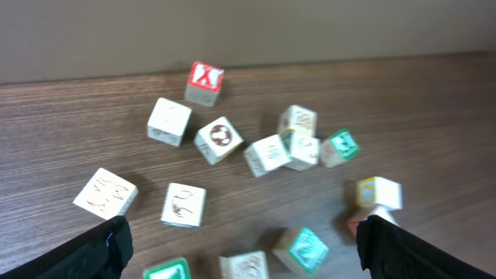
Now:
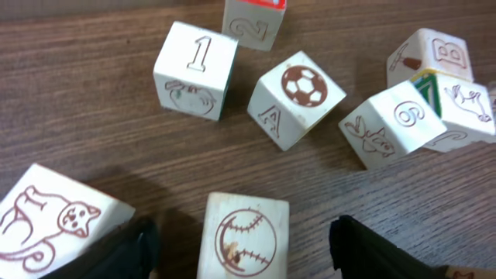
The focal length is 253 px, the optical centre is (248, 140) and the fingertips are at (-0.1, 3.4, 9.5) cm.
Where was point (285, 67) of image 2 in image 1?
[213, 125]
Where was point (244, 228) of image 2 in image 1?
[183, 198]
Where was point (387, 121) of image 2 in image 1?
[259, 155]
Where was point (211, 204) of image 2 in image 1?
[169, 187]
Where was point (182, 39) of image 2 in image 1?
[163, 108]
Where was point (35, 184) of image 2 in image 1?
[101, 176]
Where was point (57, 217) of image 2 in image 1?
[111, 191]
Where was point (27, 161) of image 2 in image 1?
[77, 161]
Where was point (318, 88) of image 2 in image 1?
[228, 137]
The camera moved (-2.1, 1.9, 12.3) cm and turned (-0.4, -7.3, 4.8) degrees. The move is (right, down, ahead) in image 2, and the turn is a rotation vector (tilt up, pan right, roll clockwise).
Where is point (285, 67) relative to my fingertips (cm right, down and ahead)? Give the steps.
In image 1: (213, 125)
Lens distortion: small
Corrected for the turn = (213, 125) rotated by (0.4, 7.3, -4.8) degrees = (244, 125)
Parallax in y = 125 - 67 = 58 px
Pixels from centre = 125 - 140 = -15 px
Depth = (focal length * move down - pixels from centre * move ahead) / parallax = (253 * 1.9 - (-15) * 12.3) / 58 = (480.7 - (-184.5)) / 58 = 665.2 / 58 = 11.5 cm
Right of the camera = (x - centre x) * depth / focal length = (285 - 248) * 11.5 / 253 = 1.7 cm
Down from the camera = (y - centre y) * depth / focal length = (67 - 140) * 11.5 / 253 = -3.3 cm
Offset = (right, down, depth) - fingertips = (1.7, -3.3, 11.5) - (-0.1, 3.4, 9.5) = (1.8, -6.7, 2.0) cm
If I closed now, would that point be between the fingertips? no
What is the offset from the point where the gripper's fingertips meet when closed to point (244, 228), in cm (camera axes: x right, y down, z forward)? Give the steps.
In image 1: (183, 198)
Lens distortion: small
Corrected for the turn = (183, 198) rotated by (0.4, 7.3, -4.8) degrees = (221, 199)
Parallax in y = 199 - 228 = -29 px
Pixels from centre = 199 - 140 = 59 px
Depth = (focal length * move down - pixels from centre * move ahead) / parallax = (253 * 1.9 - 59 * 12.3) / (-29) = (480.7 - 725.7) / (-29) = -245 / (-29) = 8.4 cm
Right of the camera = (x - centre x) * depth / focal length = (244 - 248) * 8.4 / 253 = -0.1 cm
Down from the camera = (y - centre y) * depth / focal length = (228 - 140) * 8.4 / 253 = 2.9 cm
Offset = (right, down, depth) - fingertips = (-0.1, 2.9, 8.4) - (-0.1, 3.4, 9.5) = (0.0, -0.5, -1.1) cm
If I closed now, would that point be between the fingertips? yes
